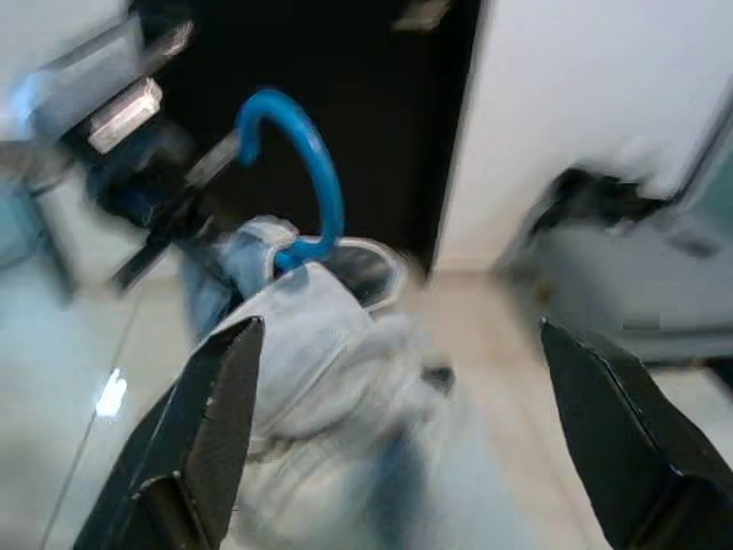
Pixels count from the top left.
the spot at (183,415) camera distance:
7 cm.
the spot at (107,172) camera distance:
25 cm.
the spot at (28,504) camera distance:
99 cm.
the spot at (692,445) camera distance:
7 cm.
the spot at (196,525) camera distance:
7 cm.
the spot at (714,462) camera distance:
7 cm.
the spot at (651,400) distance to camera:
8 cm.
